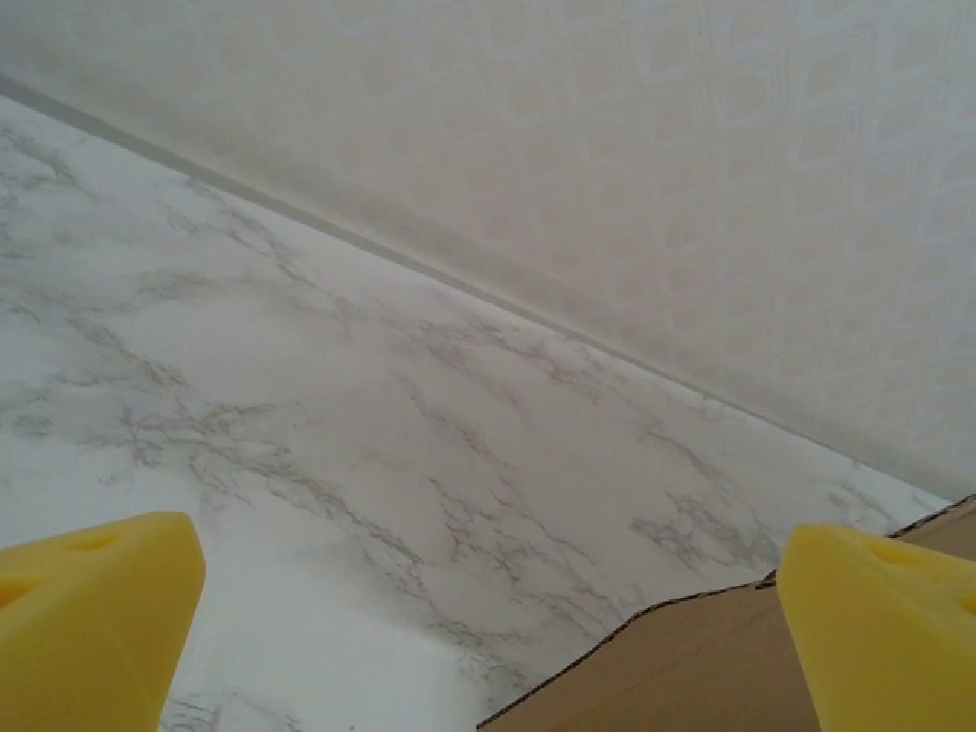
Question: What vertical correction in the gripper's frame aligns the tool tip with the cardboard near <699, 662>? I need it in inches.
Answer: It's 4.2 inches down in the gripper's frame.

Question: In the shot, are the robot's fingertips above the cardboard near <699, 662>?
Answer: Yes.

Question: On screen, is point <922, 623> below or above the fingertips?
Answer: In the photo, point <922, 623> is below the fingertips.

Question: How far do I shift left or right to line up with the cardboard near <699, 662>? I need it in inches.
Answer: Maybe 2.6 inches to the right.

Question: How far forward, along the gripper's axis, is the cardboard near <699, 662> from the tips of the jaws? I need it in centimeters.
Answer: 5.2 centimeters along the approach axis.

